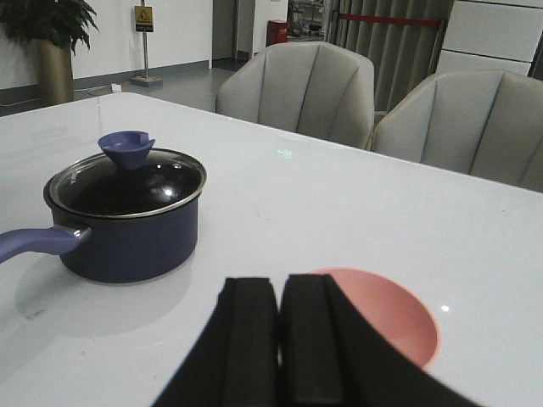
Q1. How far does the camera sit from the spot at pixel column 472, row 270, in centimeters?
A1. Roughly 54.0 centimeters.

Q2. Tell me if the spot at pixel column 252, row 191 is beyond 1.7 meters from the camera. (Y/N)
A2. N.

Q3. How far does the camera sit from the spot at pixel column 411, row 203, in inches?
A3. Roughly 27.6 inches.

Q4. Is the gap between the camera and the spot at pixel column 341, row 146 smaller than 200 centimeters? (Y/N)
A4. Y.

